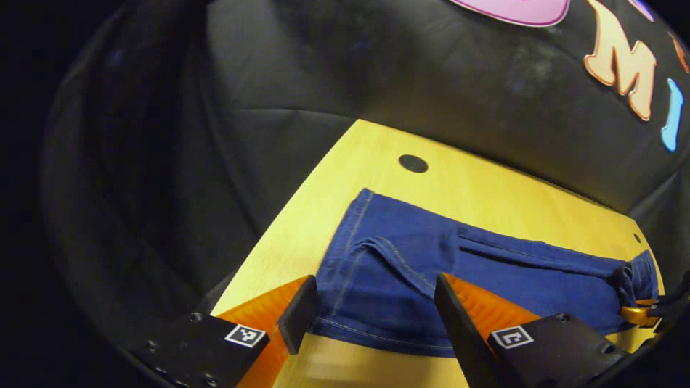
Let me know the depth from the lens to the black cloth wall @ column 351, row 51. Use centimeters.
38.6 cm.

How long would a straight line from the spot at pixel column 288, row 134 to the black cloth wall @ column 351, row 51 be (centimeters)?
26.6 cm.

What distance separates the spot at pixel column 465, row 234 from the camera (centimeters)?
25.1 cm.

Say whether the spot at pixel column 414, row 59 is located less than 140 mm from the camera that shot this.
No.

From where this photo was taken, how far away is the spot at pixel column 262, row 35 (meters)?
0.371 m.

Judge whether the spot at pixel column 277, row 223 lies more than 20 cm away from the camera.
Yes.

